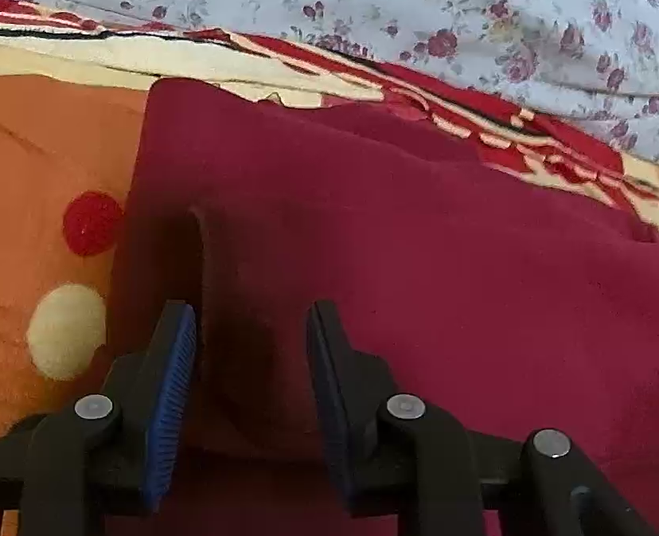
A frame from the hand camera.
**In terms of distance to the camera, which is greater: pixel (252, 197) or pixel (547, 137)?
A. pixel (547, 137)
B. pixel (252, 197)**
A

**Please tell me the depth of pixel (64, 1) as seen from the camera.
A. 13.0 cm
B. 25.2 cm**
B

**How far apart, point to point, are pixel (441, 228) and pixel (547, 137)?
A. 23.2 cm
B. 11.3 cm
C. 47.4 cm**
A

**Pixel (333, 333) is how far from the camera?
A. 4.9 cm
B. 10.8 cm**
B

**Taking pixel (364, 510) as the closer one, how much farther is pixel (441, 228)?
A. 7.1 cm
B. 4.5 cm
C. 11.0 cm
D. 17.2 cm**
C

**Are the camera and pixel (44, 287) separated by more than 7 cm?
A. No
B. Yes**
B

